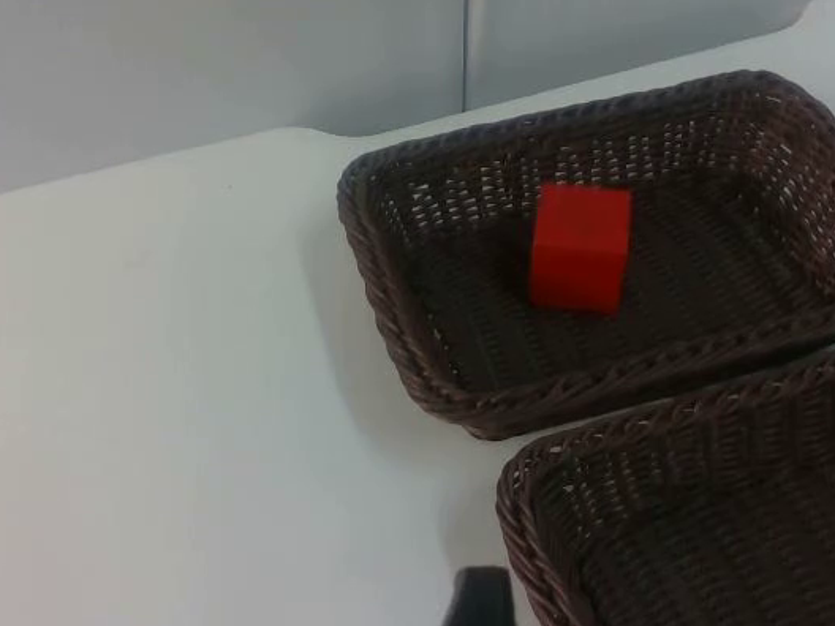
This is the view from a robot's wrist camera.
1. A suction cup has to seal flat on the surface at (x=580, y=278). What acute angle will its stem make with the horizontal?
~1°.
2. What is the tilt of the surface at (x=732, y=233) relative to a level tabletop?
~1°.
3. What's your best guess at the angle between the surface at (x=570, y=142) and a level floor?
~73°.
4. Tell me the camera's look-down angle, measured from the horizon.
~51°.
